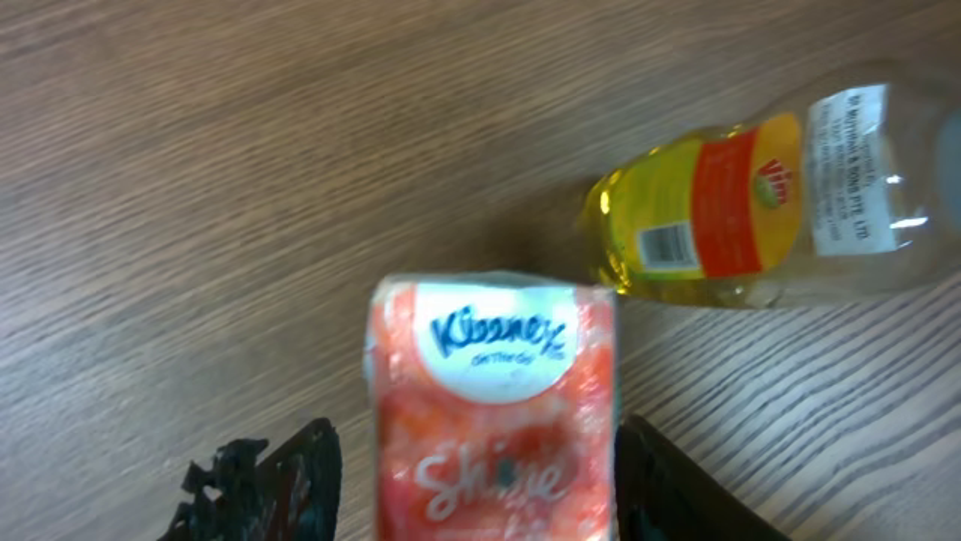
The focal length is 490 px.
Give the straight-line distance between the yellow bottle at (789, 209) and the tool tip. Tell me briefly.
Answer: 0.095 m away.
